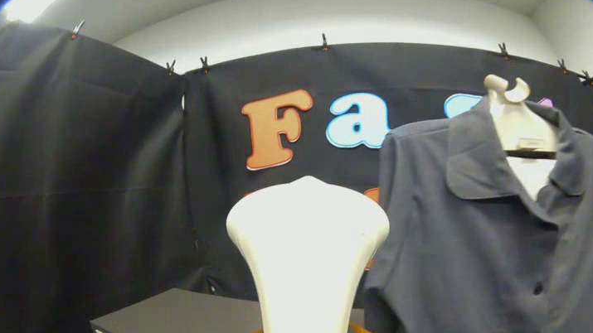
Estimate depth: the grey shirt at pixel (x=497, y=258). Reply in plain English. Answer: About 10.1 inches.
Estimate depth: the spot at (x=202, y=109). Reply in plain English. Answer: About 47.7 inches.
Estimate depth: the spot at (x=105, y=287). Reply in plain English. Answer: About 25.6 inches.
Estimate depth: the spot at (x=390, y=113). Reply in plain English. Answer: About 39.6 inches.
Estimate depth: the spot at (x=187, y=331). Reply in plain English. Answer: About 16.5 inches.
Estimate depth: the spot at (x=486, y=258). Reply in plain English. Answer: About 10.3 inches.
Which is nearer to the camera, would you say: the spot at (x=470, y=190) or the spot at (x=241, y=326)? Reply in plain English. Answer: The spot at (x=470, y=190).
